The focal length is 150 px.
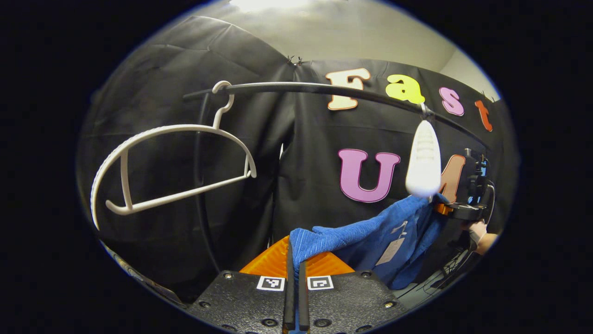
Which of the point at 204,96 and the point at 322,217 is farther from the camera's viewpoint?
the point at 322,217

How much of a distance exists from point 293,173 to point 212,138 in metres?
0.514

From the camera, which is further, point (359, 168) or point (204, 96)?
point (359, 168)

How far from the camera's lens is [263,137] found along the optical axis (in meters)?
0.708

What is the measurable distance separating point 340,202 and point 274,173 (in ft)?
1.369

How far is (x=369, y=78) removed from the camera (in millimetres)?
635

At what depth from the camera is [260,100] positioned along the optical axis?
0.637m

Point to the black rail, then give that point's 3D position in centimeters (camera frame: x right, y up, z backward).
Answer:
(324,89), at (4.0, 12.9, -17.9)

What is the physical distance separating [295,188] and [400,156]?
0.612m

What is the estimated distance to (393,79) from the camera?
56.7cm

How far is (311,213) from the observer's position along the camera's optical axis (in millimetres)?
803

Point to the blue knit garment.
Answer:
(370, 232)

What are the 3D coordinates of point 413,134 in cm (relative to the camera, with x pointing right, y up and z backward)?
(58.3, 19.9, -55.2)

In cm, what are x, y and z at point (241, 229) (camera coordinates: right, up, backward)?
(-26.5, -32.9, -62.9)

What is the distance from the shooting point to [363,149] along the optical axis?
0.688 metres

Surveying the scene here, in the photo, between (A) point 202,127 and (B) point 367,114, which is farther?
(B) point 367,114

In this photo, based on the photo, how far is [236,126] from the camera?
54.2cm

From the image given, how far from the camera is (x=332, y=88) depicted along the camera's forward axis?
6.97 inches

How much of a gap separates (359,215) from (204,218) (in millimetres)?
696
